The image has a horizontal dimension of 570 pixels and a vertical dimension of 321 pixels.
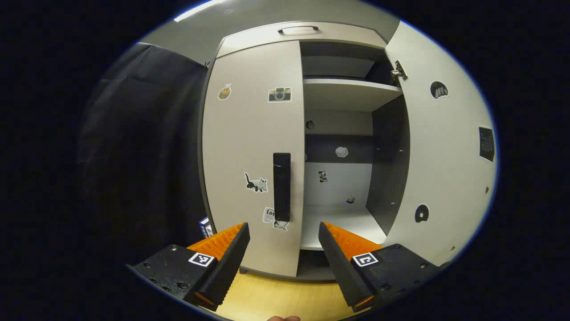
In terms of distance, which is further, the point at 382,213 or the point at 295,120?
the point at 382,213

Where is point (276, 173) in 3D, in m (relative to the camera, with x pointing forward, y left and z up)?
(0.234, 0.014, -0.023)

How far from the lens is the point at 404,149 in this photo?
0.819 feet

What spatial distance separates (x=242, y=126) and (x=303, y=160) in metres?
0.15

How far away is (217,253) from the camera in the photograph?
2.94 inches

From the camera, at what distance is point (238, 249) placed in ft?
0.32

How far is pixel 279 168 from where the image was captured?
0.23m

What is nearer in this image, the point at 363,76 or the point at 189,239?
the point at 363,76

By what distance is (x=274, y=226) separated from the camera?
292 millimetres

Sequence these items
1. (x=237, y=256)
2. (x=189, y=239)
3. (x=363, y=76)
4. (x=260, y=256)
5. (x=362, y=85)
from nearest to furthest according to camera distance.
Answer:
(x=237, y=256) → (x=362, y=85) → (x=260, y=256) → (x=363, y=76) → (x=189, y=239)

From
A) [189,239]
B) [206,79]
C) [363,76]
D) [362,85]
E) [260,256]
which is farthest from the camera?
[189,239]

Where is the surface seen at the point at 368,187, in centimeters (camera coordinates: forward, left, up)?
(50.1, -34.8, -11.9)

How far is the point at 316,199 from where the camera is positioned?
573mm

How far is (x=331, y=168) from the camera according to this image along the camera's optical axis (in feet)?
1.76

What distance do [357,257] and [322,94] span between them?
390 mm

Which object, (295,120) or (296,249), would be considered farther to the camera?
(296,249)

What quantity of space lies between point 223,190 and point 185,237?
0.71 metres

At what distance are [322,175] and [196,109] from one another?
85.9 centimetres

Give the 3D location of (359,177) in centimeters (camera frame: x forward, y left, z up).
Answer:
(51.0, -30.2, -7.3)

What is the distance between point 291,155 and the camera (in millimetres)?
258

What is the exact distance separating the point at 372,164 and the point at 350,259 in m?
0.52

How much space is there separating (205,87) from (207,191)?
322mm

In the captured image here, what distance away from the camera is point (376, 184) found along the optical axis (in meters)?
0.43
